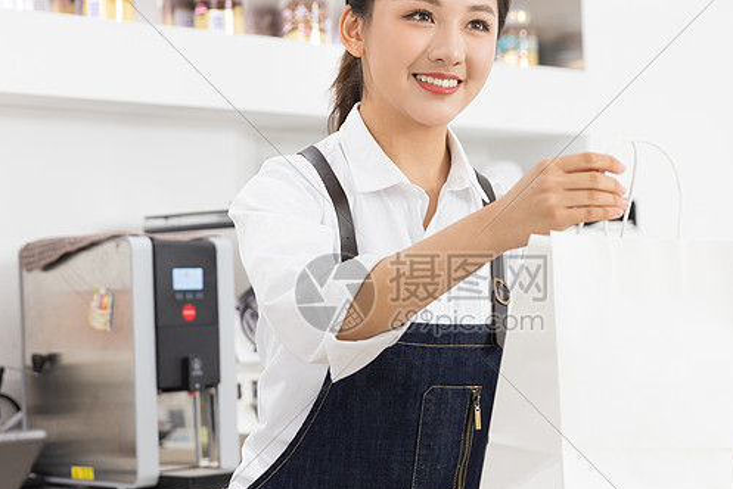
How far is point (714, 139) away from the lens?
361 centimetres

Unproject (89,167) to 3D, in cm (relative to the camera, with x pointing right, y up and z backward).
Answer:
(-64, 18, -289)

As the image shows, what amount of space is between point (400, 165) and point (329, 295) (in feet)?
1.20

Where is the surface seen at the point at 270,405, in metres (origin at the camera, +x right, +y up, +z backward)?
(-0.11, -0.19, -1.45)

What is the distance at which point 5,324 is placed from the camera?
2.78 meters

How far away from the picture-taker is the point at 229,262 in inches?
103

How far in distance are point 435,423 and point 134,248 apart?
1.17 meters

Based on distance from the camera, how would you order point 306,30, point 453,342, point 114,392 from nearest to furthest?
point 453,342, point 114,392, point 306,30

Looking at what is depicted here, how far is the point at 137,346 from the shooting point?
2.45 m

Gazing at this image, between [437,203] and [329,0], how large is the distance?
5.90ft

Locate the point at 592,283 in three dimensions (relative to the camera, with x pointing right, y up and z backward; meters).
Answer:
(0.21, -0.04, -1.12)

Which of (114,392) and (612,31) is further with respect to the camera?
(612,31)

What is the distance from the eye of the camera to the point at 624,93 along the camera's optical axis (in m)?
3.44

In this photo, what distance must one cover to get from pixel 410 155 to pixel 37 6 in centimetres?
156

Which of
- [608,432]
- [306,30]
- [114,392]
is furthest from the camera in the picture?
[306,30]

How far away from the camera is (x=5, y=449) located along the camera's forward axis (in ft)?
2.79

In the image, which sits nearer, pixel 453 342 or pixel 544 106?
pixel 453 342

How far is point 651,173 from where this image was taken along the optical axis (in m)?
3.43

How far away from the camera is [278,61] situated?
9.29ft

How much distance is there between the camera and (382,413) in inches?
55.9

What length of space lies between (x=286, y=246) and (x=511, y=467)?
12.5 inches

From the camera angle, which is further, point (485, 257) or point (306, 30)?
point (306, 30)

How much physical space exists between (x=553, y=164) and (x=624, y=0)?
7.90 feet
